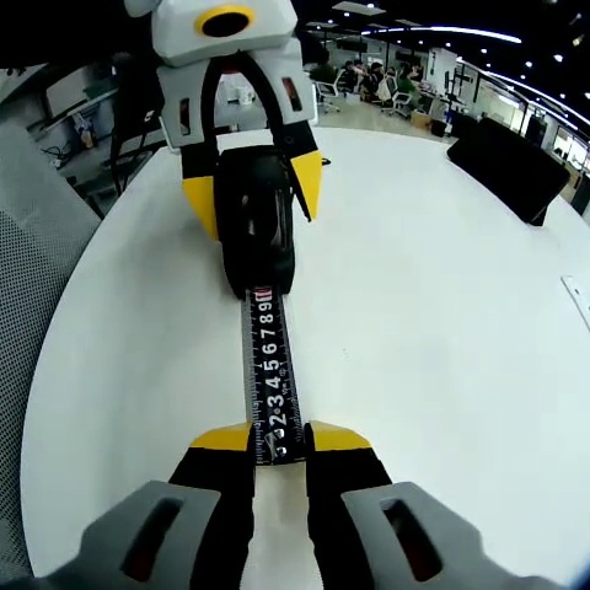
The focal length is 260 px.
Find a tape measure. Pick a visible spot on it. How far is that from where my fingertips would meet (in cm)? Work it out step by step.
Where the fingertips would meet: pixel (280, 421), depth ≈ 12.5 cm
Tape measure: pixel (278, 427), depth ≈ 11.6 cm
Forward = object depth - fingertip depth = 11.6 - 12.5 = -0.9 cm
Right of the fingertips ≈ -0.1 cm
Down from the fingertips ≈ -0.1 cm
Total distance = √(forward² + right² + down²) = √((-0.9)² + (-0.1)² + (-0.1)²) = 0.9 cm
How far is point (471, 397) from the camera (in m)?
0.121
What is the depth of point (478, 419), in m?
0.111
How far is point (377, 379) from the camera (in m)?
0.137
